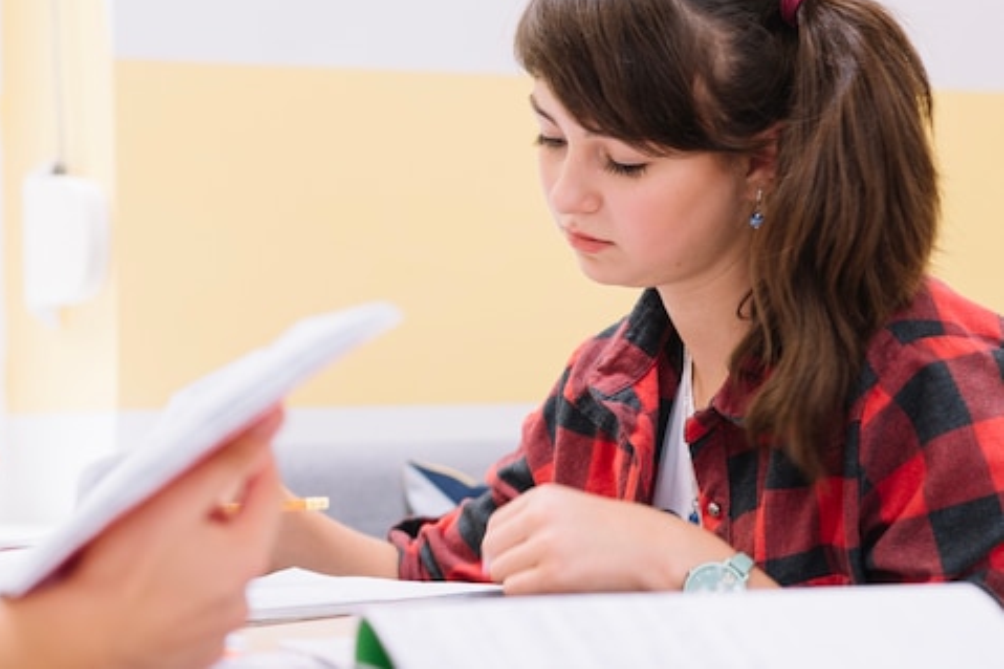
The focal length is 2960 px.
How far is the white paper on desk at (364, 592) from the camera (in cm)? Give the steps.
Edge pixels: (248, 607), (496, 586)
True size ≈ 12.1 cm
Size in the image = √((496 − 248)² + (607 − 586)²) = 249 px
Distance from the camera = focal length × true size ÷ size in the image = 2960 × 12.1 ÷ 249 = 143.8 cm
